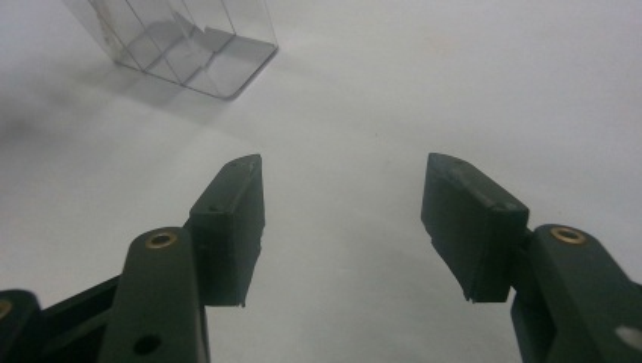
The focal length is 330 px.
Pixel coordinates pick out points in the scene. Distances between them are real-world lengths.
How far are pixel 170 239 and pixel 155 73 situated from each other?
19.8 centimetres

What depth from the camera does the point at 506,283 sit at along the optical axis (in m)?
0.076

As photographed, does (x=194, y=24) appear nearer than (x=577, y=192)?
No

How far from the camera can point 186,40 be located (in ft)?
0.571

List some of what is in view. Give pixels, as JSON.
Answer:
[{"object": "clear container", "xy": [188, 46]}]

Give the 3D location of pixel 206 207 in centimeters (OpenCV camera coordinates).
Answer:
(-2.5, 0.6, 7.3)

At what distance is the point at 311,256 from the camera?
14.3cm

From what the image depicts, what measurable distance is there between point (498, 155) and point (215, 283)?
0.142 m

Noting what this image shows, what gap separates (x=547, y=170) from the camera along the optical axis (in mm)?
149

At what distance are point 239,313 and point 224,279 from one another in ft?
0.223

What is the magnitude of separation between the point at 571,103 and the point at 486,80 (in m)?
0.043

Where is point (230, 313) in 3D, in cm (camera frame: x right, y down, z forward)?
(-3.7, 5.5, 13.5)

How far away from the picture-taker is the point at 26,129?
223 mm

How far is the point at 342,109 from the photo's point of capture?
18.9cm

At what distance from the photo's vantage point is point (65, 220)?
17.4 centimetres

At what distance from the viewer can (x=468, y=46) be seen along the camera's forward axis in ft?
0.668

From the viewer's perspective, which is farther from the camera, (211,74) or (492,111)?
(211,74)

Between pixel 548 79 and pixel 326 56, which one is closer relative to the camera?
pixel 548 79
